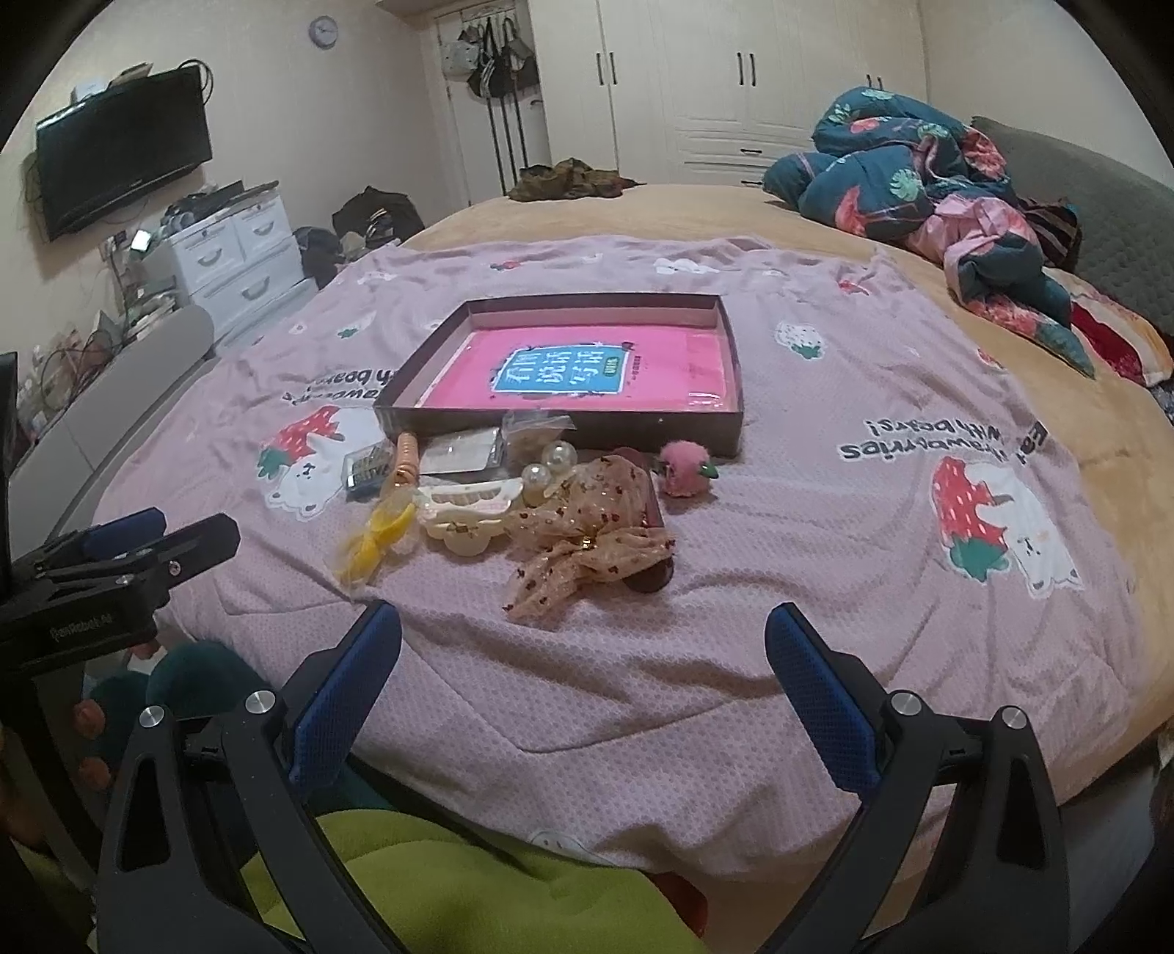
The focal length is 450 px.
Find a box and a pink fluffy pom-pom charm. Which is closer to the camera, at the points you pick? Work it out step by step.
Box: pixel (642, 372), depth ≈ 41.5 cm
Pink fluffy pom-pom charm: pixel (687, 472), depth ≈ 28.1 cm
Depths: 28.1 < 41.5
Closer to the camera: pink fluffy pom-pom charm
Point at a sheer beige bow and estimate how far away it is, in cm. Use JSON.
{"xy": [588, 531], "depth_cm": 26.0}
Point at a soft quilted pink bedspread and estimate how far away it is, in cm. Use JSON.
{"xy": [882, 498], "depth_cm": 26.6}
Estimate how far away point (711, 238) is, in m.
0.807
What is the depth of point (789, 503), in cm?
28.0
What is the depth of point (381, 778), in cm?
23.1
